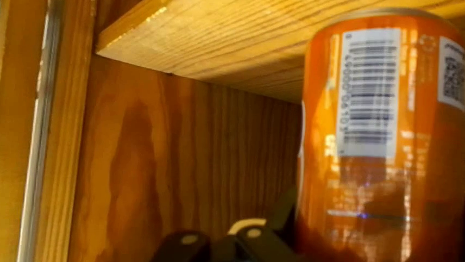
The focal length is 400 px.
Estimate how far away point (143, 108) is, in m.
0.428
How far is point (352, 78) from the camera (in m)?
0.124
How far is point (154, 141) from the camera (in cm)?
44.1
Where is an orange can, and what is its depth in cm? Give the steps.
Position in the image: (380, 164)
Edges: (300, 150), (463, 152)
Apparent size = sqrt((463 - 300)^2 + (152 - 150)^2) = 163 px
Real size: about 5.3 cm
Depth = focal length * real size / apparent size = 400 * 5.3 / 163 = 13.0 cm
